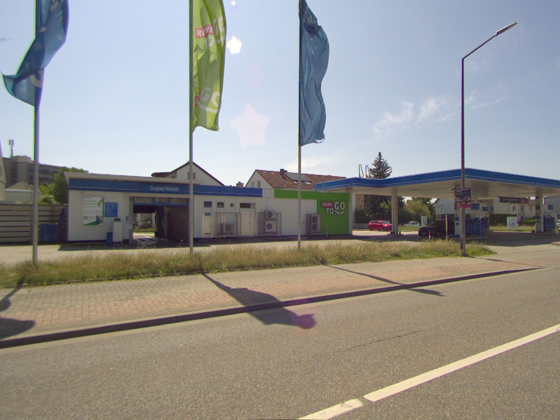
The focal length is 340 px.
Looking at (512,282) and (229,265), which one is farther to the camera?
(229,265)

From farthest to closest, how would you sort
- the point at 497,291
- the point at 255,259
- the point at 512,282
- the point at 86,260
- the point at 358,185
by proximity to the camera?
the point at 358,185 → the point at 255,259 → the point at 86,260 → the point at 512,282 → the point at 497,291

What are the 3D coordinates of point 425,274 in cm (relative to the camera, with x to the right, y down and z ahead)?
(391, 165, 915)

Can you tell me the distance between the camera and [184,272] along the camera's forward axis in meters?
9.19

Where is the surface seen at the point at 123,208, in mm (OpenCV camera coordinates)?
(-10464, -112, 23373)

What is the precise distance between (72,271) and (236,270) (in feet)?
12.8

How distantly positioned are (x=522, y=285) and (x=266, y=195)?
2160 cm

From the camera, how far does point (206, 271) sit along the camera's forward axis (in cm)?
942

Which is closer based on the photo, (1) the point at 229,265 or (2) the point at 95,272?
(2) the point at 95,272

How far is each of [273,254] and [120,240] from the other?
15069 millimetres

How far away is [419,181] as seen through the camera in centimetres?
2806

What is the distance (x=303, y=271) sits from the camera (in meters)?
9.45

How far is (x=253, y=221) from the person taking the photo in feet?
90.1

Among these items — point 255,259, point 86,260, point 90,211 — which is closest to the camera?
point 86,260

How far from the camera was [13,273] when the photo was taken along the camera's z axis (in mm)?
7846

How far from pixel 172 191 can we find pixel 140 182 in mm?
2135

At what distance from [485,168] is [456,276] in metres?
20.1

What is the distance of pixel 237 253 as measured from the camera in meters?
10.5

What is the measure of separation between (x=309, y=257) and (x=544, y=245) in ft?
55.2

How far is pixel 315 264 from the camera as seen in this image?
1074cm

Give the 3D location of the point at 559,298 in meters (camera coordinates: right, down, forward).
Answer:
(5.32, 1.62, 6.40)

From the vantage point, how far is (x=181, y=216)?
27.9 m

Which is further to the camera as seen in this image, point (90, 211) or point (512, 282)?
point (90, 211)
